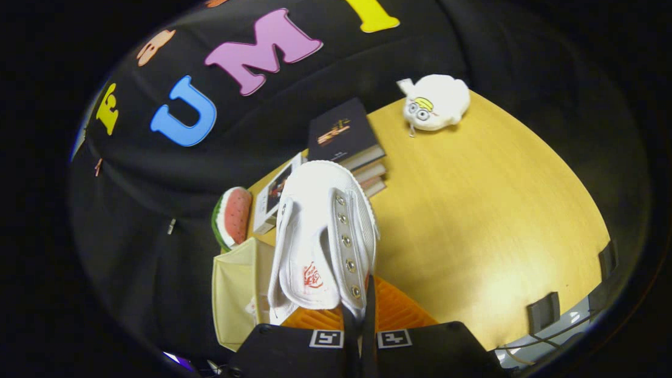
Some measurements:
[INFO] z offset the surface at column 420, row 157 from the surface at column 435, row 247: 12cm.
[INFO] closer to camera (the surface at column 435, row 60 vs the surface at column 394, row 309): The surface at column 394, row 309.
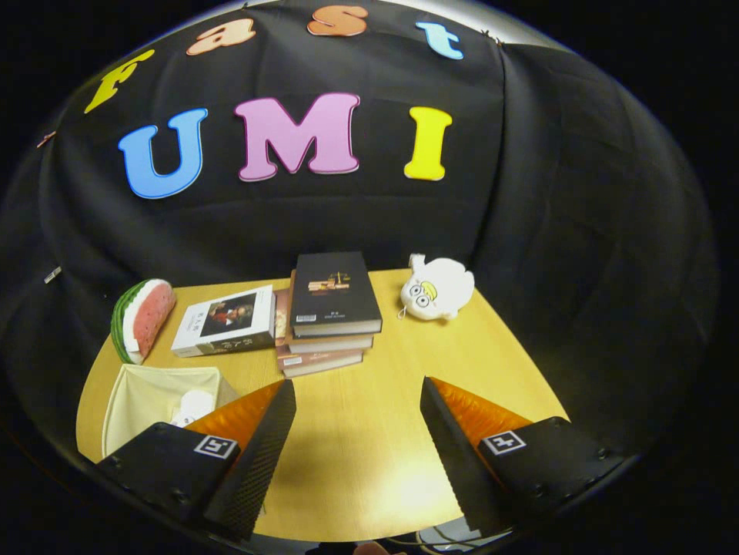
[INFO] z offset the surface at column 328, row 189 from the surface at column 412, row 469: 44cm.
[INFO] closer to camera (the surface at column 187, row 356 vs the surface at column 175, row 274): The surface at column 187, row 356.
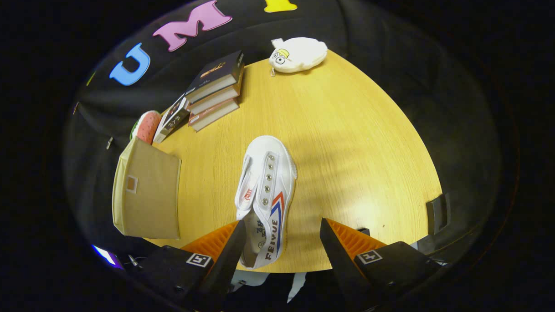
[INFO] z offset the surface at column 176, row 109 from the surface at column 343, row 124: 16cm.
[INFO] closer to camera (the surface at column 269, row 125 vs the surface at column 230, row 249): The surface at column 230, row 249.
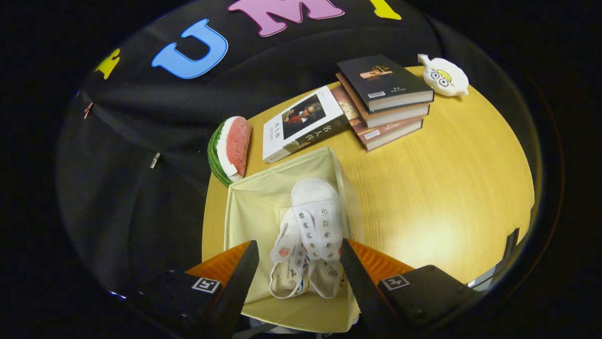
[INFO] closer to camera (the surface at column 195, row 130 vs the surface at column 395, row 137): The surface at column 395, row 137.
